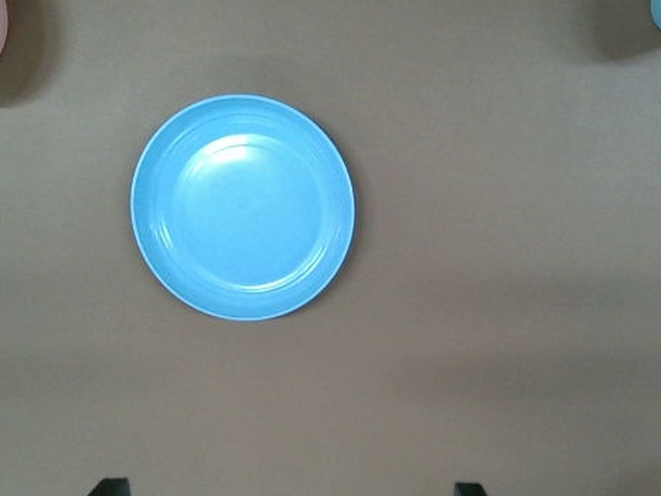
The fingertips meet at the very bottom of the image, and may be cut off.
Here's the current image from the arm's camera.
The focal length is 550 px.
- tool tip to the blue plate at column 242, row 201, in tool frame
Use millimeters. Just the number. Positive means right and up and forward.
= -69, 105, 353
